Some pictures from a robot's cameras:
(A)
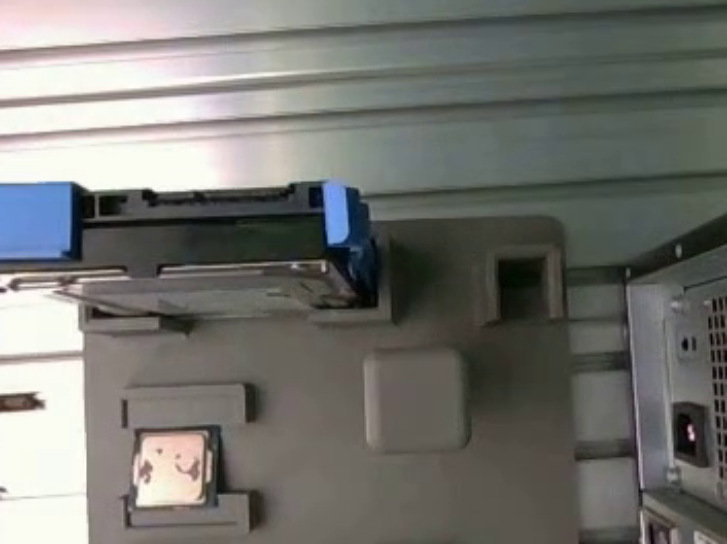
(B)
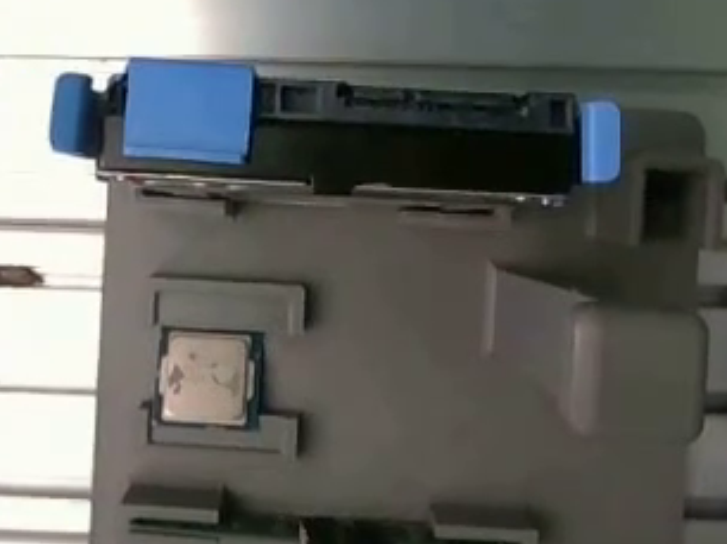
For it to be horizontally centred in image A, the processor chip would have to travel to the right.
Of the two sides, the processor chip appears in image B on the left.
